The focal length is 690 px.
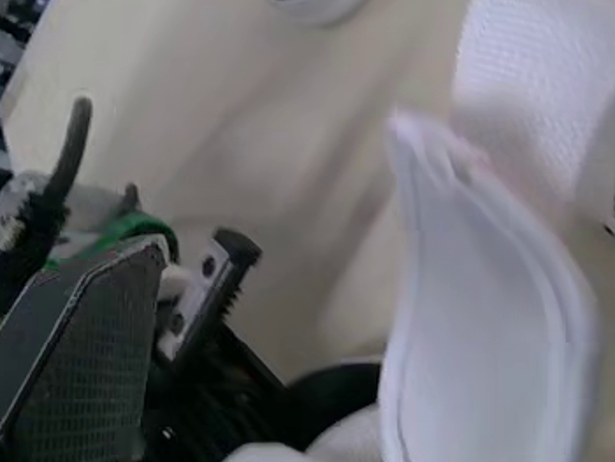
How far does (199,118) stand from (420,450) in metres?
0.253

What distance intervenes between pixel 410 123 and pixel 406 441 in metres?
0.058

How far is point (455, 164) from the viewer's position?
11.0cm

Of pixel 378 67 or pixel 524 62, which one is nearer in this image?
pixel 524 62

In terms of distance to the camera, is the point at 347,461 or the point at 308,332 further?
the point at 308,332

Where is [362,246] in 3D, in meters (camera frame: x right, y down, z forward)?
(0.018, 0.005, 0.230)

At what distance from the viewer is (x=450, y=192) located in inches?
4.29

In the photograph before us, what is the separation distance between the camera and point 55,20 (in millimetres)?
635

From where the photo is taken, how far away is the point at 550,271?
92 mm

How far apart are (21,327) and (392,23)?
0.204 metres

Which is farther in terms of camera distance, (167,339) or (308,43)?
(308,43)

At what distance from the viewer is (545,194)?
0.381 feet

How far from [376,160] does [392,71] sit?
0.034 metres

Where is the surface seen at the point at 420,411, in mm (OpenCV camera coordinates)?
(20, 32, 122)

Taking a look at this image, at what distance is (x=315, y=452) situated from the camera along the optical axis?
0.540 ft

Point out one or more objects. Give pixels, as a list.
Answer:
- raised strap (491, 341)

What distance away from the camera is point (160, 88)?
0.391m

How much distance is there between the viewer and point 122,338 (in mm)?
90
